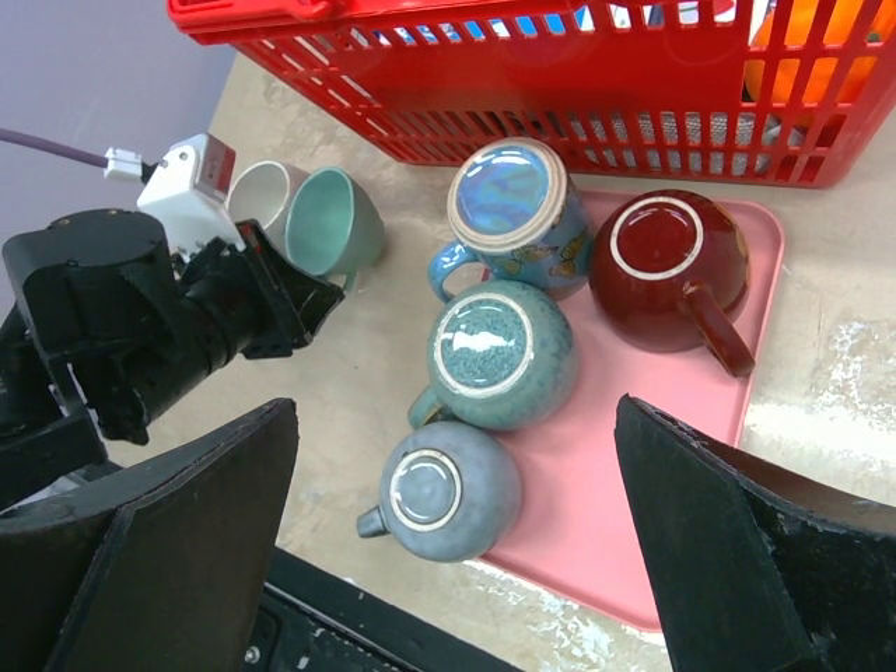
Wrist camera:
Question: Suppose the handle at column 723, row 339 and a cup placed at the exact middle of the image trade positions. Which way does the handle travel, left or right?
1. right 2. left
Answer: 2

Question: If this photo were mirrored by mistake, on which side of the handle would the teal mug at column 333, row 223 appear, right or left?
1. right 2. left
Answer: 1

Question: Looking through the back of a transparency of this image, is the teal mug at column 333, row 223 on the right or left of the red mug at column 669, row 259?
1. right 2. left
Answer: 1

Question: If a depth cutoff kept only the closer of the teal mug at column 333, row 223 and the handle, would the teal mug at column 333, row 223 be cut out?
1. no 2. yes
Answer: 2

